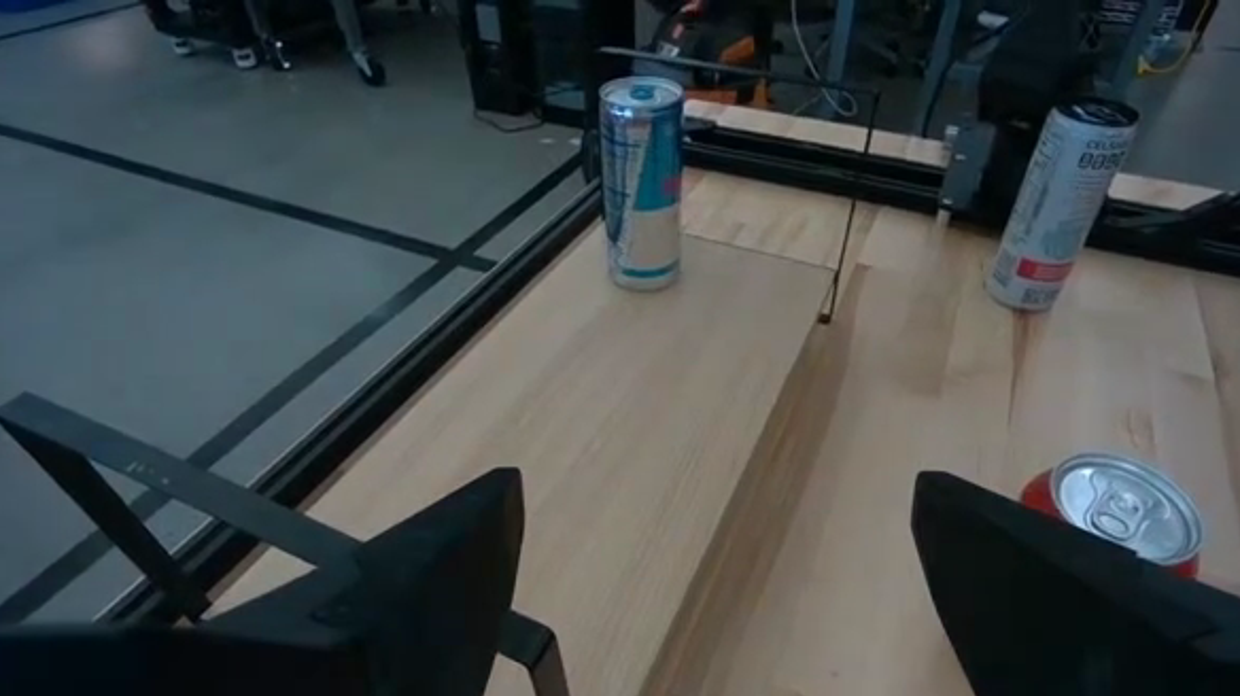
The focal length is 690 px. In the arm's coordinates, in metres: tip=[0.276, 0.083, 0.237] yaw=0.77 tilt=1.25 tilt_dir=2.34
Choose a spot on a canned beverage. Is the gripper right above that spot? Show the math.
Canned beverage: at (1105, 491)
Where the gripper would land: below the picture
Gap right in the picture ≈ 0.163 m
Gap up in the picture ≈ 0.114 m
Picture right, in the arm's axes = (cos(yaw), sin(yaw)) = (cos(0.77), sin(0.77)) = (0.718, 0.696)
Picture up, in the arm's axes = (-sin(yaw), cos(yaw)) = (-0.696, 0.718)
Move = gap right · picture right + gap up · picture up = 0.163 · (0.718, 0.696) + 0.114 · (-0.696, 0.718) = (0.038, 0.195) m
Target = tip + move = (0.276, 0.083) + (0.038, 0.195) = (0.314, 0.278) m
Length of the move = √(0.038² + 0.195²) = 0.199 m
Lined up (within 0.02 m)? 0.199 ≥ 0.02, so no
